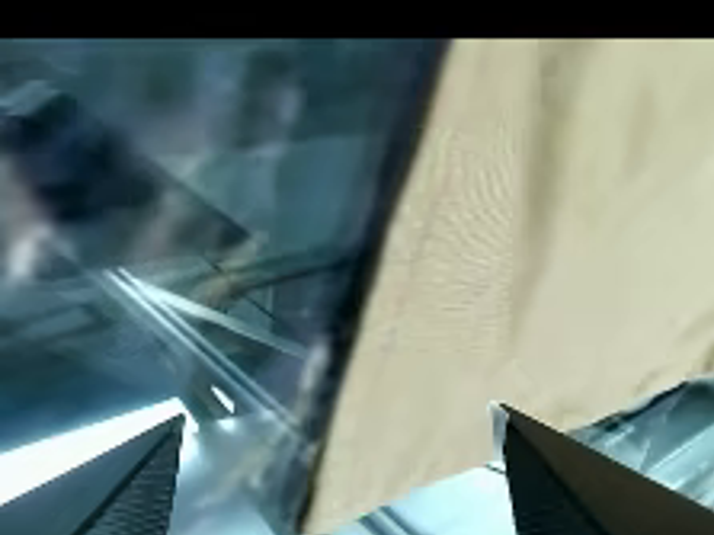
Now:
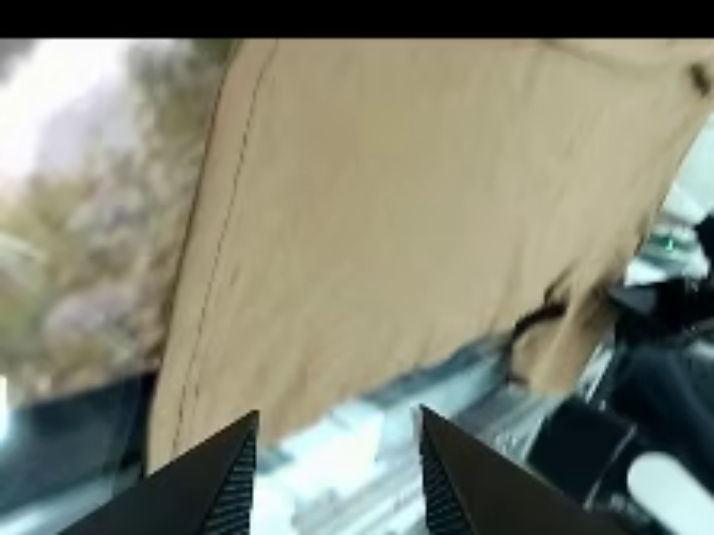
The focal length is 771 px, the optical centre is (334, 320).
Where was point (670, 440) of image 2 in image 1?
out of view
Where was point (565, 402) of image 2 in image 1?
out of view
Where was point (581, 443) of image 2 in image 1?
out of view
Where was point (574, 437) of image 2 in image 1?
out of view
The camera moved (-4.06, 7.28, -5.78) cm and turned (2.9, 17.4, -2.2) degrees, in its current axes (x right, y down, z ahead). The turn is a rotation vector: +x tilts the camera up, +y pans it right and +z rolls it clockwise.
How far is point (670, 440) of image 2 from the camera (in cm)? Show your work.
Same point in image 1: out of view, so can't triangulate
Depth by eye ~ 134.6 cm
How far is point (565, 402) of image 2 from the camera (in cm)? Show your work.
Same point in image 1: out of view, so can't triangulate
Depth by eye ~ 76.6 cm
